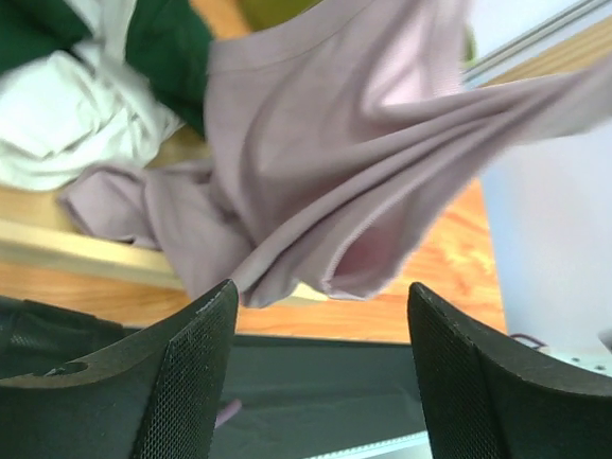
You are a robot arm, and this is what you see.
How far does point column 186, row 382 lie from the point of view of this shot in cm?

8.9

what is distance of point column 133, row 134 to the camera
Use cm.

36.7

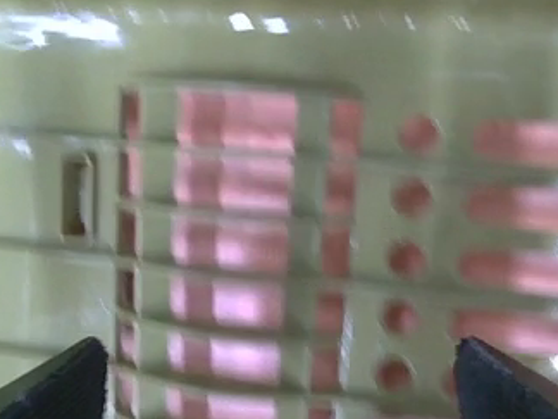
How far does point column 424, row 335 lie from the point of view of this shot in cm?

17.2

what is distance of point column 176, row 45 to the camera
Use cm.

17.8

